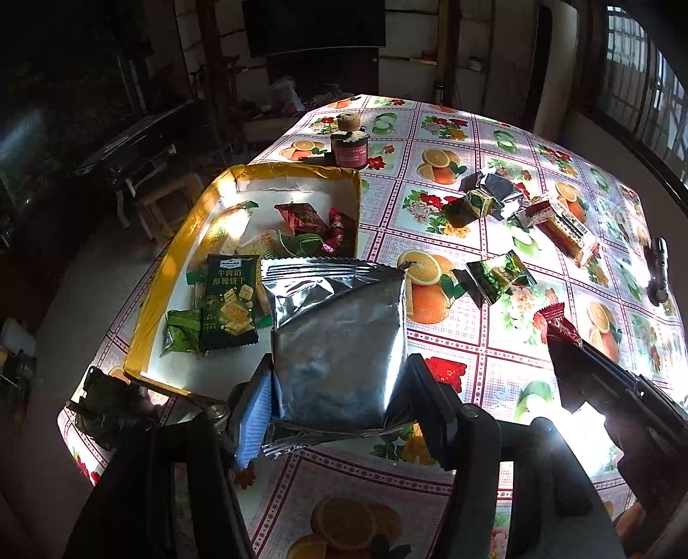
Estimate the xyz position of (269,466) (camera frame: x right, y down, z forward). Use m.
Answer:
(-0.055, 0.133, 0.160)

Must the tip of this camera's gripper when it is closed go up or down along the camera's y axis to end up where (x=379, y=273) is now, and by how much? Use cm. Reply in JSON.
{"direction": "up", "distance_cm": 4.2}

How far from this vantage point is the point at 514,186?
313mm

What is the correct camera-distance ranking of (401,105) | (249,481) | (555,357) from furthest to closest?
(401,105) > (249,481) > (555,357)

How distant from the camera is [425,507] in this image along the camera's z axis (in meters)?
0.136

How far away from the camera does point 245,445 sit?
0.069 m

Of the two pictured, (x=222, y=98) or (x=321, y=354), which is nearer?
(x=321, y=354)

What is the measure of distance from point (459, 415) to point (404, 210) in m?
0.291

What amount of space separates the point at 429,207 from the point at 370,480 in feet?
1.038

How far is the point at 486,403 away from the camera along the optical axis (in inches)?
7.05

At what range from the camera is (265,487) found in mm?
151

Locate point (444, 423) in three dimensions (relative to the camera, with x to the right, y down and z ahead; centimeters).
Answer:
(3.2, 4.2, 7.1)

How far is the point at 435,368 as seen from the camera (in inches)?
8.00

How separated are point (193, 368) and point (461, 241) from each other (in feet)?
1.038

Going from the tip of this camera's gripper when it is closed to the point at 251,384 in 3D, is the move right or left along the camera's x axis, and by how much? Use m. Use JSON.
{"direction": "left", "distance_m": 0.034}

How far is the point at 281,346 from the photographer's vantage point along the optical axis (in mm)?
105

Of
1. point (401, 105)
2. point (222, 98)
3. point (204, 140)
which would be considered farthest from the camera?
point (204, 140)

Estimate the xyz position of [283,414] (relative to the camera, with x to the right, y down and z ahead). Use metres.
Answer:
(-0.025, 0.051, 0.098)

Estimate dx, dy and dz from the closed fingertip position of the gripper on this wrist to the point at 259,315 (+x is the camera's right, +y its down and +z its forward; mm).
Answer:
(-73, -12, 91)

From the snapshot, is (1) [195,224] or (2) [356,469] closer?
(2) [356,469]

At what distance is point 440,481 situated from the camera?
0.147 meters

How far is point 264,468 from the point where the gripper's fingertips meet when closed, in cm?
12.0

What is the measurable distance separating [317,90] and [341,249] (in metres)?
2.483

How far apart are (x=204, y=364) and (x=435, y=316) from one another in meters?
0.216

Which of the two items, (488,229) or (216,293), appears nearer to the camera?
(216,293)

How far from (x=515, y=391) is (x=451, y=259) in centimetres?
15.5

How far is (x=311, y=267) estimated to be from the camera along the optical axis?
0.392 ft
